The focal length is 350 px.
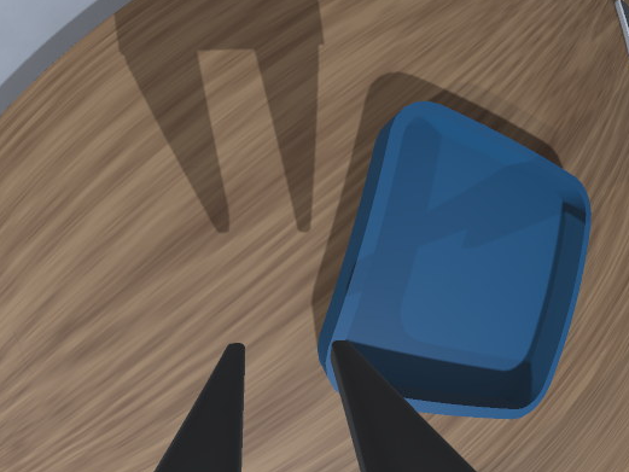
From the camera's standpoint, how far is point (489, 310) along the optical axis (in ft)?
0.522

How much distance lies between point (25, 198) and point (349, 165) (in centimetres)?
15.3

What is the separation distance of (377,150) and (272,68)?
0.059 metres

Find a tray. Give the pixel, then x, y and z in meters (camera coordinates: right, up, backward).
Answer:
(460,267), at (0.069, -0.015, -0.156)

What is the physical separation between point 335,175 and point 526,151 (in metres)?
0.096

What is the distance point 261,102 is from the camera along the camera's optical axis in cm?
14.4

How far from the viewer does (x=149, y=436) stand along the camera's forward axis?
0.442ft

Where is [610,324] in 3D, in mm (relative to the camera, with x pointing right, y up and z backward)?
(211, -64, -183)

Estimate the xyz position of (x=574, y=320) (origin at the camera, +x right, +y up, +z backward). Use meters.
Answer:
(0.163, -0.053, -0.175)

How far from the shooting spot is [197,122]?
0.139 m

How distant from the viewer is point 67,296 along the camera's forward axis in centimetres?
12.9

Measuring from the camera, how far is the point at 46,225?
12.7 centimetres

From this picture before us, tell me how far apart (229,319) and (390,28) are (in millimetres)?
159

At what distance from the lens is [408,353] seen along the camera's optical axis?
15.2 cm

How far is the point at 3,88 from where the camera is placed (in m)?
0.348
